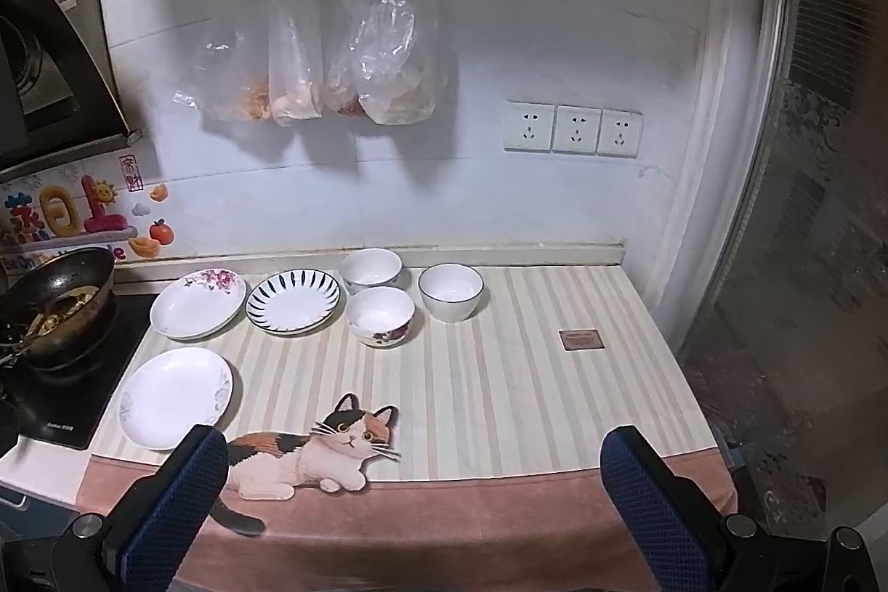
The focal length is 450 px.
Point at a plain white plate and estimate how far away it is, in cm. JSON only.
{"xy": [174, 397], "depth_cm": 66.4}
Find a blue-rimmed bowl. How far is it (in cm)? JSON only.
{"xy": [452, 293], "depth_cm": 82.9}
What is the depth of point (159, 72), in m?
0.642
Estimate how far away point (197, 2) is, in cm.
56.7
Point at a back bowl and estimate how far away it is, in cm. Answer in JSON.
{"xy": [372, 270], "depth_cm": 84.8}
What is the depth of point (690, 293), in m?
0.770
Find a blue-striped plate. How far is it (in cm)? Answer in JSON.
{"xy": [291, 302], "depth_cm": 85.4}
